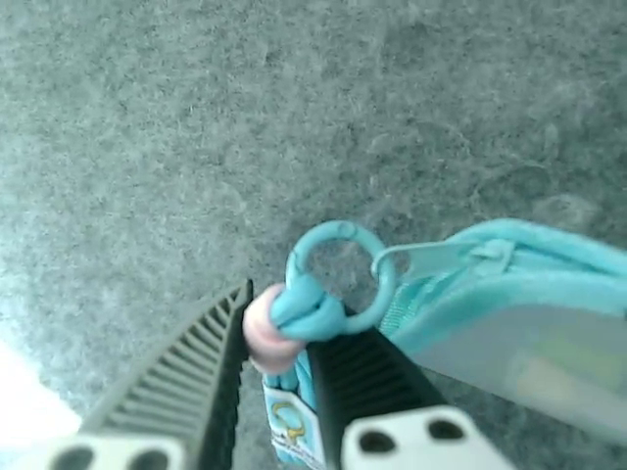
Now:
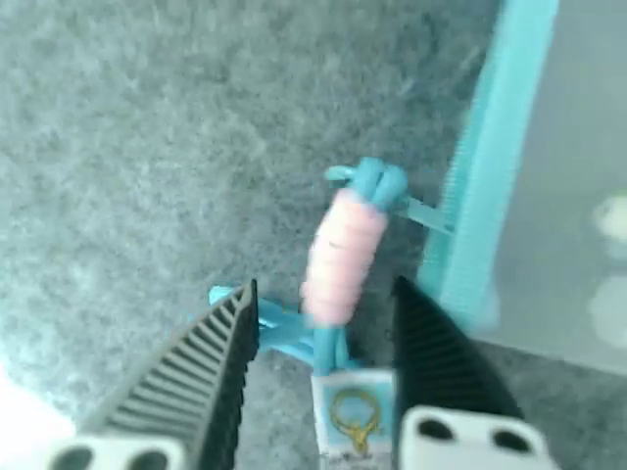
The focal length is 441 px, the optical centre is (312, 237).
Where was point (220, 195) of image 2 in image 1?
[213, 238]
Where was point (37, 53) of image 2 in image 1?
[100, 147]
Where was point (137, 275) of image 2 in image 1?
[149, 297]
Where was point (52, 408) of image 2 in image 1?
[68, 407]
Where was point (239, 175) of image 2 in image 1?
[227, 225]
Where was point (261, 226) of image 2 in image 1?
[241, 260]
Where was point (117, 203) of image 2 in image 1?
[140, 244]
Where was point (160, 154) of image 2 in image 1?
[174, 211]
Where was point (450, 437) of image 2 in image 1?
on the gripper
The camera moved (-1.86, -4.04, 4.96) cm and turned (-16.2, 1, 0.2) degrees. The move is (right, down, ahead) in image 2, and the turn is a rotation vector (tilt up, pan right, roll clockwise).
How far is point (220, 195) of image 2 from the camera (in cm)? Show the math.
Same point in image 1: (213, 238)
Lens distortion: small
With the camera's turn undone = (213, 238) rotated by (16.2, -1, -0.2) degrees = (200, 110)
Shift in y = 110 − 195 = -85 px
Pixels from centre = 110 − 237 = -127 px
Depth = (focal length × move down − pixels from centre × move ahead) ÷ shift = (441 × (-4.04) − (-127) × 4.96) ÷ (-85) = (-1781.64 − (-629.92)) ÷ (-85) = -1151.72 ÷ (-85) = 13.5 cm
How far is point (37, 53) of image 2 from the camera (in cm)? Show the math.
Same point in image 1: (100, 147)
Lens distortion: small
With the camera's turn undone = (100, 147) rotated by (16.2, -1, -0.2) degrees = (66, 4)
Shift in y = 4 − 53 = -49 px
Pixels from centre = 4 − 237 = -233 px
Depth = (focal length × move down − pixels from centre × move ahead) ÷ shift = (441 × (-4.04) − (-233) × 4.96) ÷ (-49) = (-1781.64 − (-1155.68)) ÷ (-49) = -625.96 ÷ (-49) = 12.8 cm
